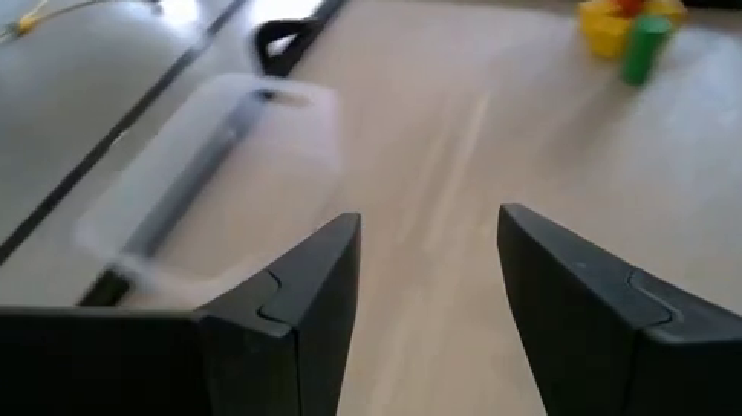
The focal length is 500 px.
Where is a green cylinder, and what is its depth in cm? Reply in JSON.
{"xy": [652, 26], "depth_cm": 45.1}
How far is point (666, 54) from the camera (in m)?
0.51
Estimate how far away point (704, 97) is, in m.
0.47
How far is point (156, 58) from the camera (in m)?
2.21
